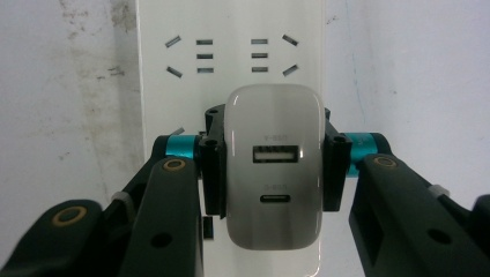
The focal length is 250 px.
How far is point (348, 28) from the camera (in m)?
0.140
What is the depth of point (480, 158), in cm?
14.7
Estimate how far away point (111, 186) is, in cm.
14.7
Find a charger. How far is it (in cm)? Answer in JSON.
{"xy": [275, 167], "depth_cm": 8.9}
